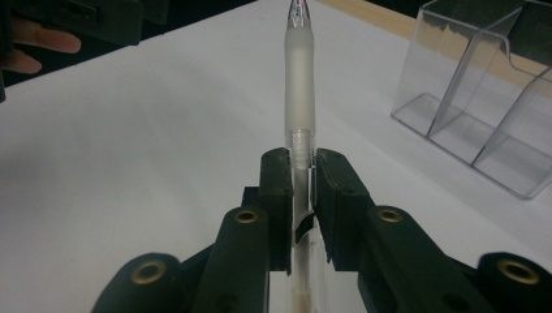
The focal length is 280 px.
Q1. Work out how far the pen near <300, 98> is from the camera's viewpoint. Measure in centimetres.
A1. Roughly 8.8cm from the viewpoint.

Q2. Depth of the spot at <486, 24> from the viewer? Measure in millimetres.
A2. Estimated at 217mm.

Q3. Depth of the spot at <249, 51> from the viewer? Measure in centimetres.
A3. The camera is 37.6cm from the spot at <249, 51>.

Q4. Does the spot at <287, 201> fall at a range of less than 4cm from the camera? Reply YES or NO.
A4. NO

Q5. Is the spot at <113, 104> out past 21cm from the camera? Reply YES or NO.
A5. YES

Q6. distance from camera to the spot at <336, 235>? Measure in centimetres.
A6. The spot at <336, 235> sits about 7.2cm away.

